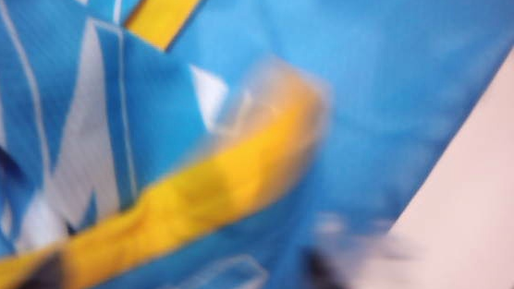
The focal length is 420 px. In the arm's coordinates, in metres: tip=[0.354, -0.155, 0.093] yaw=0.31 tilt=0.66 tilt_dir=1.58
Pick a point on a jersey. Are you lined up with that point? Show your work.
Jersey: pixel (367, 10)
Going straight down, the gripper lands at: (162, 214)
Gap right in the picture ≈ 0.087 m
Gap up in the picture ≈ 0.088 m
Picture right, in the arm's axes = (cos(yaw), sin(yaw)) = (cos(0.31), sin(0.31)) = (0.952, 0.305)
Picture up, in the arm's axes = (-sin(yaw), cos(yaw)) = (-0.305, 0.952)
Move = gap right × picture right + gap up × picture up = 0.087 × (0.952, 0.305) + 0.088 × (-0.305, 0.952) = (0.056, 0.110) m
New position = tip + move = (0.354, -0.155) + (0.056, 0.110) = (0.410, -0.045) m
Distance to move = √(0.056² + 0.110²) = 0.123 m
Lined up (within 0.02 m)? 0.123 ≥ 0.02, so no
